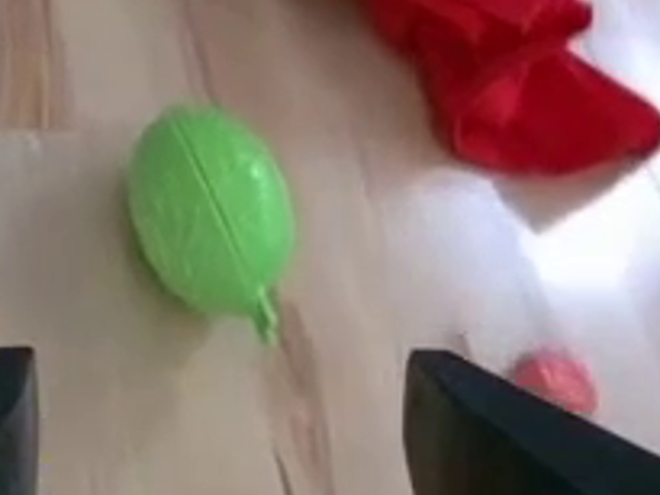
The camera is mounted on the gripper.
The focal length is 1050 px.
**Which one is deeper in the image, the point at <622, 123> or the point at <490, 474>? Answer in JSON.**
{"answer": "point at <622, 123>"}

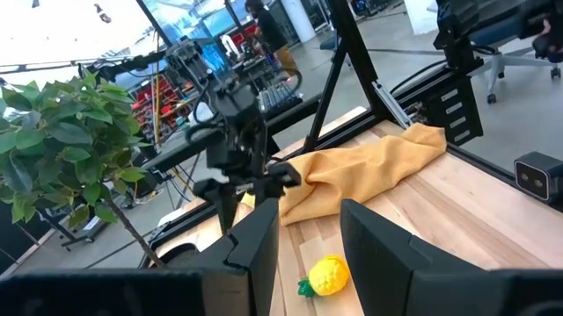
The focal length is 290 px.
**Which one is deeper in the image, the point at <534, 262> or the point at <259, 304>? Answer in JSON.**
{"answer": "point at <534, 262>"}

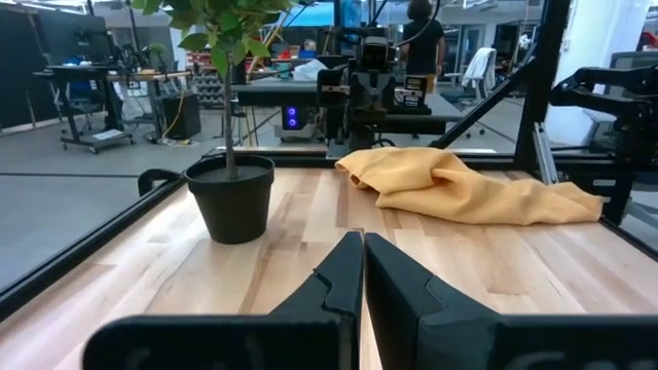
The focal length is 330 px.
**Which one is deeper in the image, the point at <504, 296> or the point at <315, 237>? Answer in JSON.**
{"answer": "point at <315, 237>"}

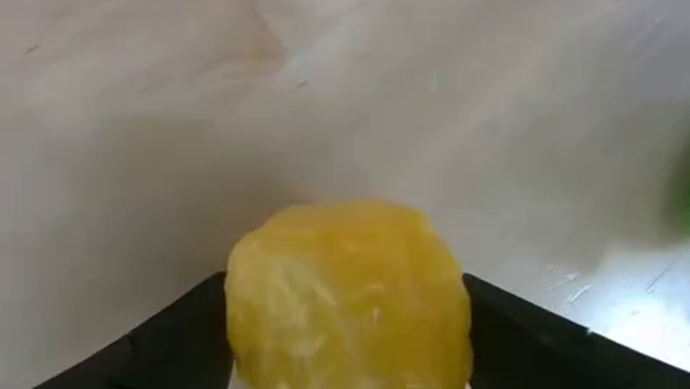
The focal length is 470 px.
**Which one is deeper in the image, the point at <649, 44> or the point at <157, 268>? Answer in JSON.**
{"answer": "point at <649, 44>"}

